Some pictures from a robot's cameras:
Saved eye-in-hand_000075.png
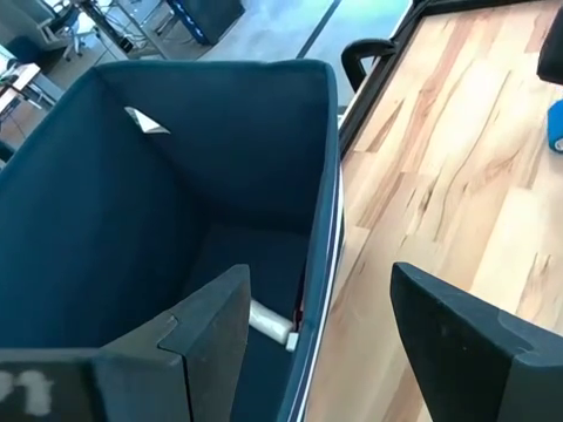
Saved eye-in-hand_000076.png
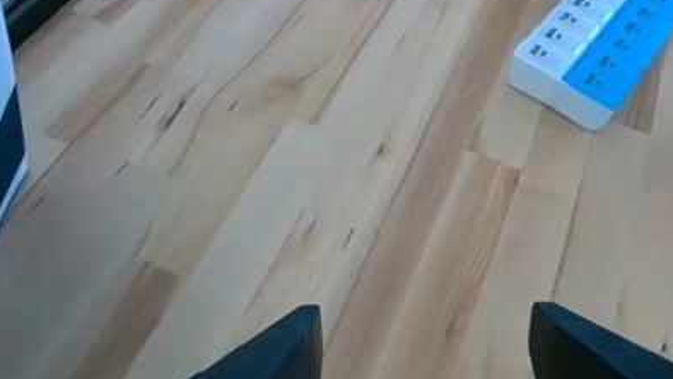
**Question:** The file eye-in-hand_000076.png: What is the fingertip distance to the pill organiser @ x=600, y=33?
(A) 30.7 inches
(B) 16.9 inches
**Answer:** B

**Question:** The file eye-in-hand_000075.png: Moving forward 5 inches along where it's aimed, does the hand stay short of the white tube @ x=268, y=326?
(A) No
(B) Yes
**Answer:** B

